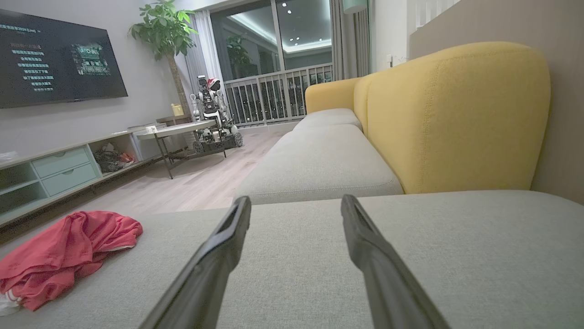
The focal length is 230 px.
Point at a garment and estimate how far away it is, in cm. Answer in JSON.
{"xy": [64, 254], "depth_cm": 36.2}
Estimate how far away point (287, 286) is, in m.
0.30
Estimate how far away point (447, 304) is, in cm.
24.7
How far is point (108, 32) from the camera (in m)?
2.53
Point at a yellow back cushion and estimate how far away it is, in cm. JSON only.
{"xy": [459, 102], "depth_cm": 52.6}
